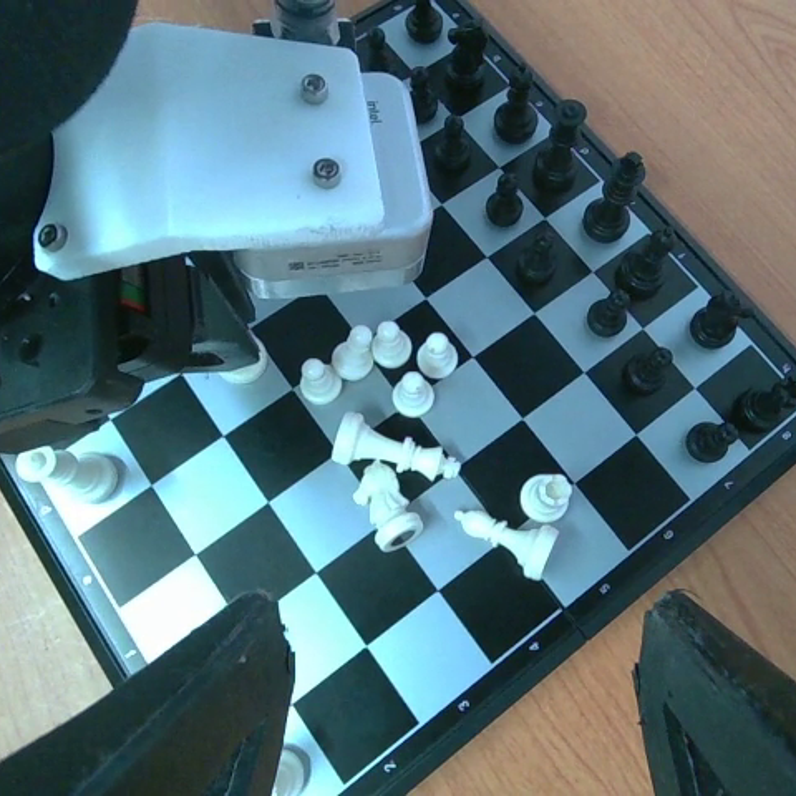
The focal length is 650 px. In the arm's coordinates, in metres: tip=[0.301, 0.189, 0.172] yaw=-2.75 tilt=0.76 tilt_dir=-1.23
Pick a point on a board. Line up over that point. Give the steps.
Board: pixel (420, 639)
Going straight down, the gripper lands at: (446, 614)
Offset right in the image ~ -0.009 m
Offset up in the image ~ -0.008 m
Image right, in the arm's axes = (cos(yaw), sin(yaw)) = (cos(-2.75), sin(-2.75)) = (-0.924, -0.382)
Image up, in the arm's axes = (-sin(yaw), cos(yaw)) = (0.382, -0.924)
Move = offset right * image right + offset up * image up = -0.009 * (-0.924, -0.382) + (-0.008) * (0.382, -0.924) = (0.005, 0.011) m
Goal = tip + move = (0.301, 0.189) + (0.005, 0.011) = (0.306, 0.200) m
Distance to move = sqrt(0.005**2 + 0.011**2) = 0.012 m
Lined up before moving (within 0.02 m)? 0.012 < 0.02, so yes
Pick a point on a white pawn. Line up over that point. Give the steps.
White pawn: pixel (435, 357)
Going straight down, the gripper lands at: (446, 614)
Offset right in the image ~ -0.006 m
Offset up in the image ~ 0.092 m
Image right, in the arm's axes = (cos(yaw), sin(yaw)) = (cos(-2.75), sin(-2.75)) = (-0.924, -0.382)
Image up, in the arm's axes = (-sin(yaw), cos(yaw)) = (0.382, -0.924)
Move = offset right * image right + offset up * image up = -0.006 * (-0.924, -0.382) + 0.092 * (0.382, -0.924) = (0.041, -0.083) m
Goal = tip + move = (0.301, 0.189) + (0.041, -0.083) = (0.342, 0.106) m
Distance to move = sqrt(0.041**2 + (-0.083)**2) = 0.093 m
Lined up before moving (within 0.02 m)? 0.093 >= 0.02, so no
